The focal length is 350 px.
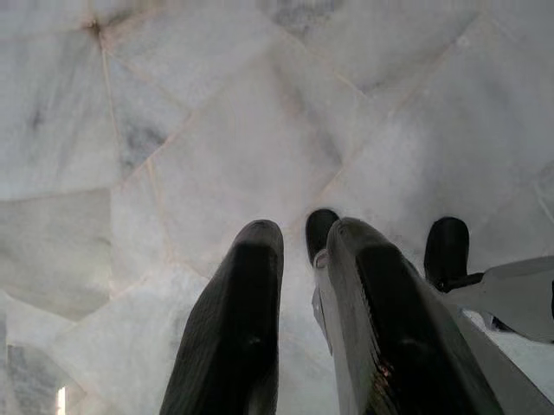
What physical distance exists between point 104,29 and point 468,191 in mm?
776

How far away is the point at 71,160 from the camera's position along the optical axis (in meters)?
0.713

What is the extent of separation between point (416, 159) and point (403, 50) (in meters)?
0.205

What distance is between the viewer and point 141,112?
2.283 feet

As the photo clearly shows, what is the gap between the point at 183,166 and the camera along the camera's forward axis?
0.690 meters

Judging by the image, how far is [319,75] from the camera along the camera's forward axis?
2.174 feet

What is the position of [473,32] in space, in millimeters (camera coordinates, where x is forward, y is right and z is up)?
(642, 355, 321)

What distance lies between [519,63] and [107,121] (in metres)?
0.791

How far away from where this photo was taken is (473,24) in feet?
2.106

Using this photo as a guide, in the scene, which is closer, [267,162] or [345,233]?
[345,233]

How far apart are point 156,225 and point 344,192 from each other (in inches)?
14.73

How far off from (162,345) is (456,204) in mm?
633

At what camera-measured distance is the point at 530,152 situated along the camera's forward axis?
63.9 cm

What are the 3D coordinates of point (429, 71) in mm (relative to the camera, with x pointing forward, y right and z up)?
(648, 277, 252)

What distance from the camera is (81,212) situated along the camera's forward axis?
712mm

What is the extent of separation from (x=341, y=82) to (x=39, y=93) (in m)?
0.612

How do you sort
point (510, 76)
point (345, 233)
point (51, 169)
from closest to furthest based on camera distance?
point (345, 233) → point (510, 76) → point (51, 169)

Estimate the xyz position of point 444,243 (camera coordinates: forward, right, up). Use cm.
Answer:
(62.0, 29.0, -6.4)

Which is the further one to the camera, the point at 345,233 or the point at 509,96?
the point at 509,96

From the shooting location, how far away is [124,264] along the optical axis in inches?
27.72

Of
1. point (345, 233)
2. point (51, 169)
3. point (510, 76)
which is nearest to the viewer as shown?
point (345, 233)

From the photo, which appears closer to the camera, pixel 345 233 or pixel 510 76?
pixel 345 233

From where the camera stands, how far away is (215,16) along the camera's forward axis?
2.225ft
